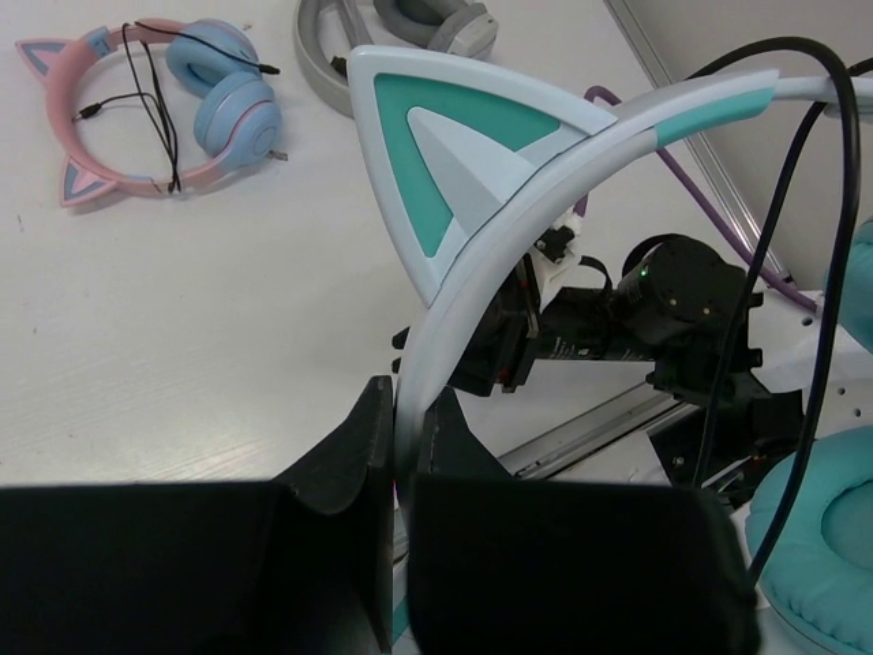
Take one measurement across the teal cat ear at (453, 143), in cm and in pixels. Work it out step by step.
True size ≈ 4.0 cm
Edge pixels: (358, 48), (508, 199)
Size in the image = √((508 − 358)² + (199 − 48)²) = 213 px
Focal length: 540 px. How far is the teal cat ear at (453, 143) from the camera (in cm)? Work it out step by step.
Distance from the camera = focal length × true size / size in the image = 540 × 4.0 / 213 = 10.1 cm
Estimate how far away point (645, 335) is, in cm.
35.3
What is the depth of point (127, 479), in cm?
44.2
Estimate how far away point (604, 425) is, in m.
0.59
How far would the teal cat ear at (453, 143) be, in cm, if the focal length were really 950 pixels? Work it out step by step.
Distance from the camera = focal length × true size / size in the image = 950 × 4.0 / 213 = 17.8 cm
